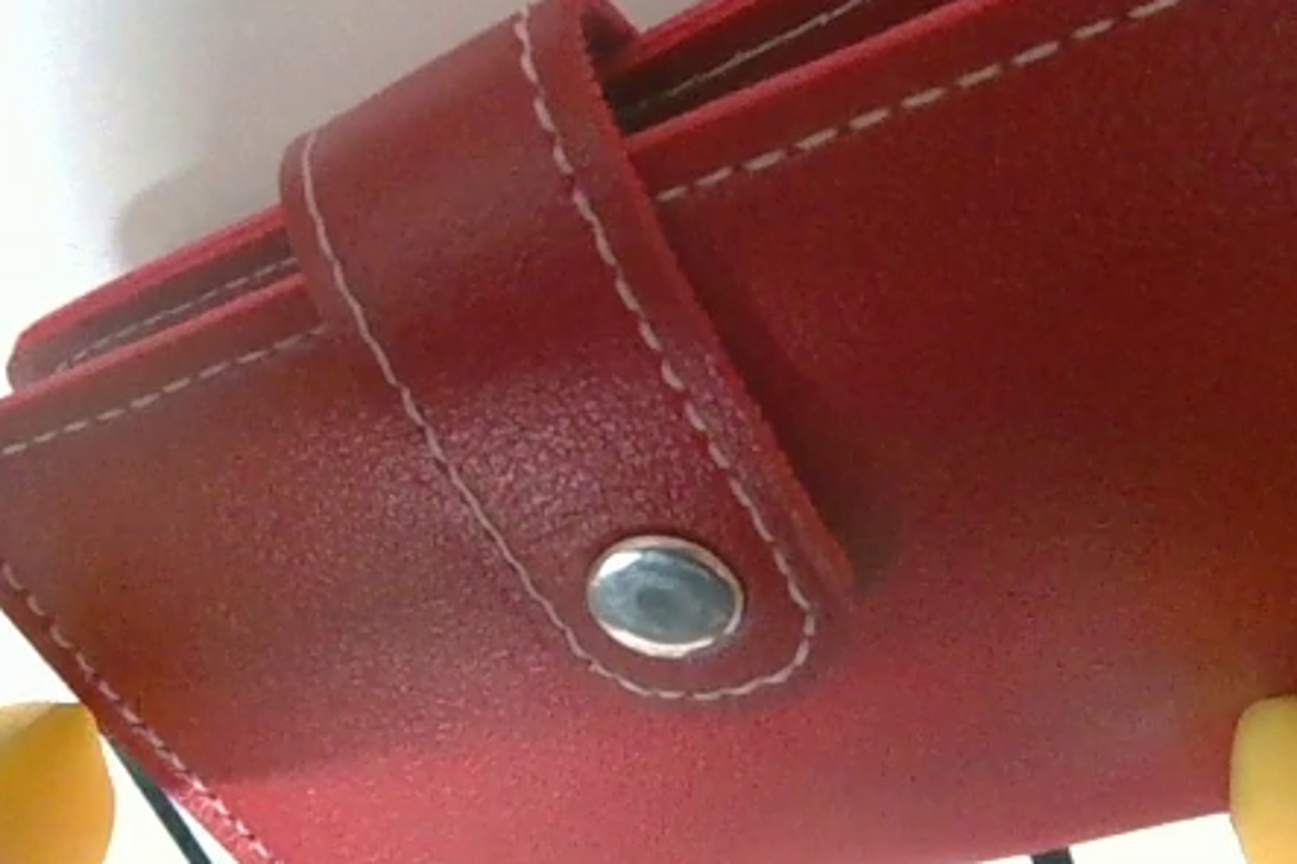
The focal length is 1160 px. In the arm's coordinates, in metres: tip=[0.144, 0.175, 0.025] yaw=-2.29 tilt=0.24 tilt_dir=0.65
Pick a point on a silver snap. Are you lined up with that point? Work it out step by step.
Silver snap: at (666, 596)
Where the gripper would land: (671, 758)
Gap right in the image ~ 0.002 m
Gap up in the image ~ 0.023 m
Image right, in the arm's axes = (cos(yaw), sin(yaw)) = (cos(-2.29), sin(-2.29)) = (-0.659, -0.752)
Image up, in the arm's axes = (-sin(yaw), cos(yaw)) = (0.752, -0.659)
Move = gap right * image right + gap up * image up = 0.002 * (-0.659, -0.752) + 0.023 * (0.752, -0.659) = (0.016, -0.017) m
New position = tip + move = (0.144, 0.175) + (0.016, -0.017) = (0.160, 0.158) m
Distance to move = sqrt(0.016**2 + (-0.017)**2) = 0.023 m
Lined up (within 0.02 m)? 0.023 >= 0.02, so no
